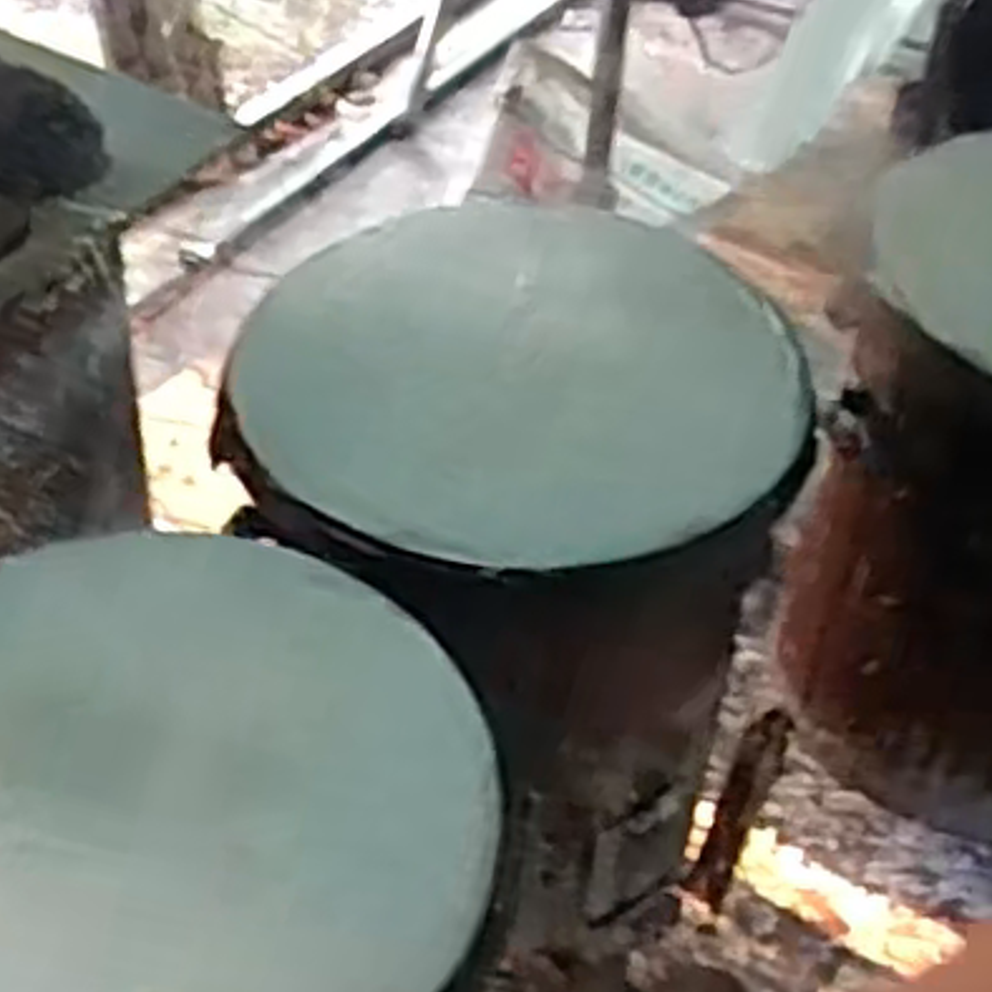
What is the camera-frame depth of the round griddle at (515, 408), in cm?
104.8
